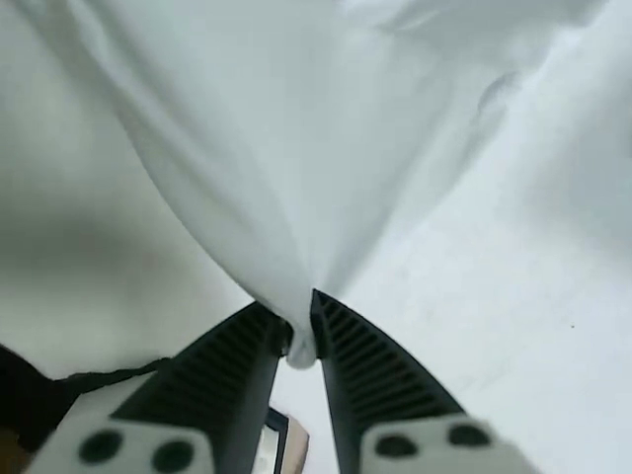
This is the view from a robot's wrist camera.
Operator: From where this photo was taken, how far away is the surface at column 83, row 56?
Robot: 14.9 centimetres
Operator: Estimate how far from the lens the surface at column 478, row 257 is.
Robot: 17.8 centimetres
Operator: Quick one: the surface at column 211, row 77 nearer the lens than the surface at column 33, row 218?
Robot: yes
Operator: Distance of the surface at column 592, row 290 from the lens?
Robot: 18.3 centimetres
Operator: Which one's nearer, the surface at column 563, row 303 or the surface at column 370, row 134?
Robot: the surface at column 370, row 134
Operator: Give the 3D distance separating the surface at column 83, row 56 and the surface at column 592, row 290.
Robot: 21.0 centimetres
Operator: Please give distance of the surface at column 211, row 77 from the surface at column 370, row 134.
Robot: 5.8 centimetres
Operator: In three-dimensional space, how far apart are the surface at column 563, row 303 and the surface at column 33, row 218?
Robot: 21.5 centimetres
